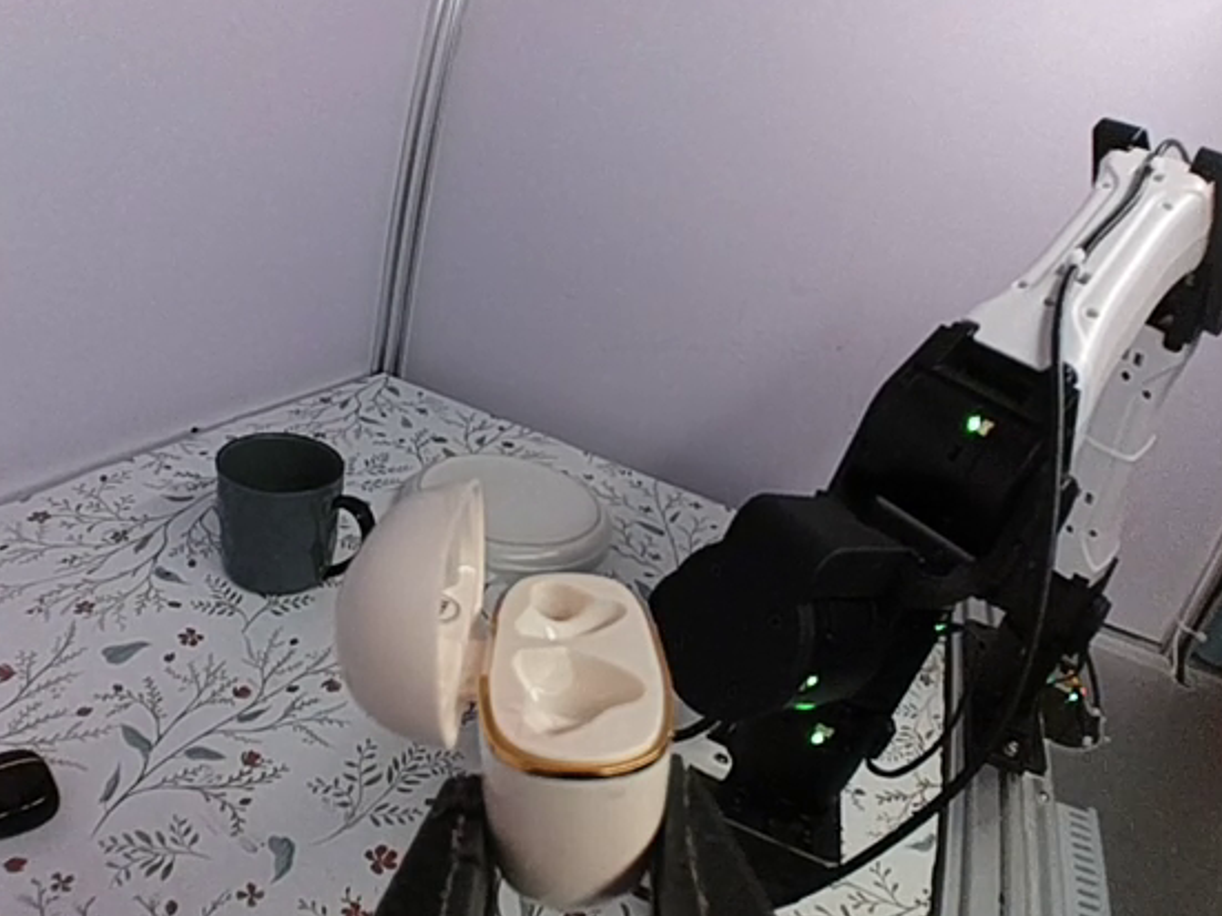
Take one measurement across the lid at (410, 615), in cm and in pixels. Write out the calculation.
True span ≈ 1.6 cm
Endpoints: (335, 615), (475, 615)
Span in the image = 475 - 335 = 140 px
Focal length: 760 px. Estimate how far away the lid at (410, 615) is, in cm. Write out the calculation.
Distance from the camera = focal length * true span / span in the image = 760 * 1.6 / 140 = 8.7 cm
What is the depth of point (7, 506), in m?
0.49
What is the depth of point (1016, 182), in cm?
61.1
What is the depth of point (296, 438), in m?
0.53
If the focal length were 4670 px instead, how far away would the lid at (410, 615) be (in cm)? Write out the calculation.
Distance from the camera = focal length * true span / span in the image = 4670 * 1.6 / 140 = 53.4 cm
